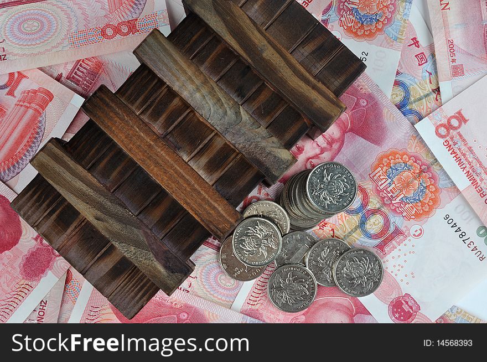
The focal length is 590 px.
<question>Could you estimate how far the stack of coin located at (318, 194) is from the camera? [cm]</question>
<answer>28.7 centimeters.</answer>
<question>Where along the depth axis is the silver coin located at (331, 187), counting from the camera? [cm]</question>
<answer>28.9 centimeters.</answer>
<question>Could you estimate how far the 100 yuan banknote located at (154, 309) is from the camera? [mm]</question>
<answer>312 millimeters.</answer>
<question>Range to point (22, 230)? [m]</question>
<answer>0.306 meters.</answer>
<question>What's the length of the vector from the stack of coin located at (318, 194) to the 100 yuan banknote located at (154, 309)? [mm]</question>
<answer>106 millimeters.</answer>
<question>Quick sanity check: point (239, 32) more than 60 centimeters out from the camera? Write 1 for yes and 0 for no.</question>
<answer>0</answer>
